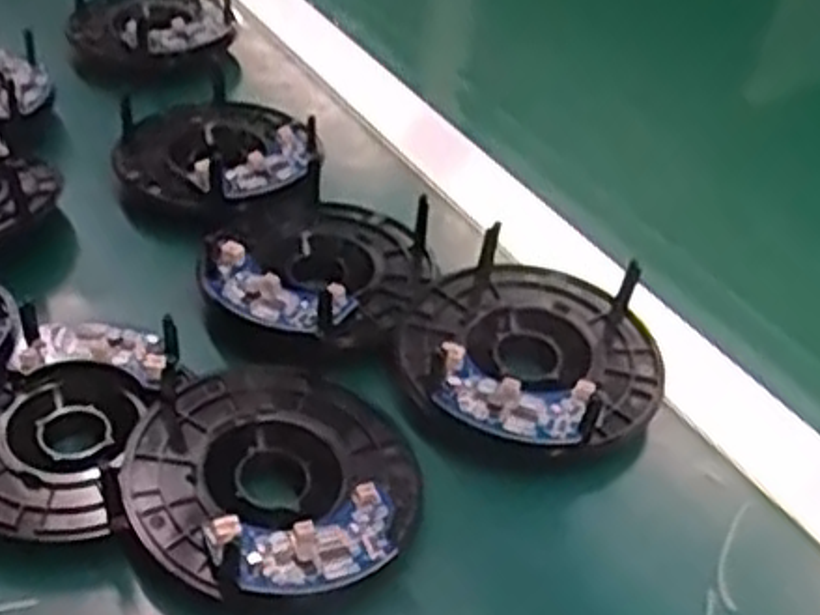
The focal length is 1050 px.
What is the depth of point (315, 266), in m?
0.436
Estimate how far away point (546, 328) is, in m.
0.397
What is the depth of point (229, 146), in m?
0.504
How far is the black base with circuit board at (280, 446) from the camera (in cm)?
36.8
